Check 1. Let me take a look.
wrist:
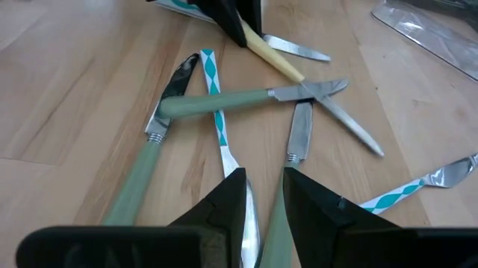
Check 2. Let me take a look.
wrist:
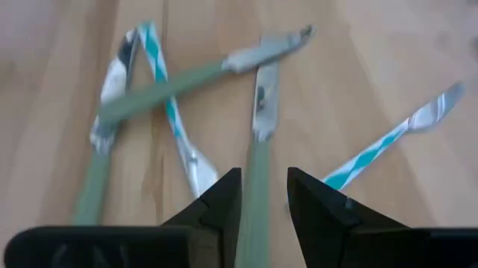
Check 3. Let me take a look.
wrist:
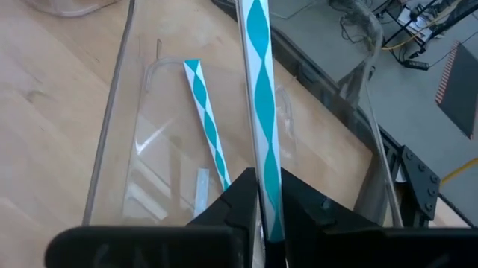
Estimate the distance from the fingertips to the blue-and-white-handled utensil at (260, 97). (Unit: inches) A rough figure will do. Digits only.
2
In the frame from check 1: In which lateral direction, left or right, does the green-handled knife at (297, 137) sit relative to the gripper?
right
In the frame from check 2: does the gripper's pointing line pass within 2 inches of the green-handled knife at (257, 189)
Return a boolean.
true
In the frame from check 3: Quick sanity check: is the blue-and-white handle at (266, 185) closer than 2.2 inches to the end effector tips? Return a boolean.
true
